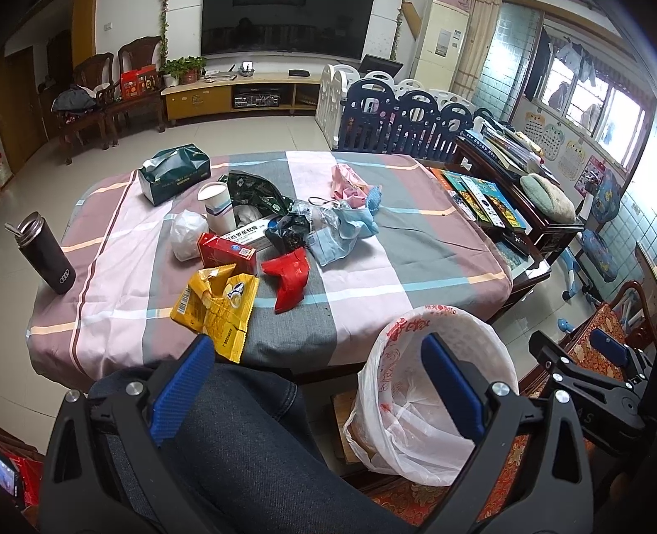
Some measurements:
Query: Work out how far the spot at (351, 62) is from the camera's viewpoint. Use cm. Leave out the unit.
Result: 212.6
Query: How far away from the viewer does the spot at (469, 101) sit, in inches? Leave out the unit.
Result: 86.4
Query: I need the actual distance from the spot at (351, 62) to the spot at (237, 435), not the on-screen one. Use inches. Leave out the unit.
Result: 122.3
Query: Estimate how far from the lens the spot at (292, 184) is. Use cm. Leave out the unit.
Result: 55.5
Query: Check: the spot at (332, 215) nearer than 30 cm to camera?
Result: No
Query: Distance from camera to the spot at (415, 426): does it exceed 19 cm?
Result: Yes
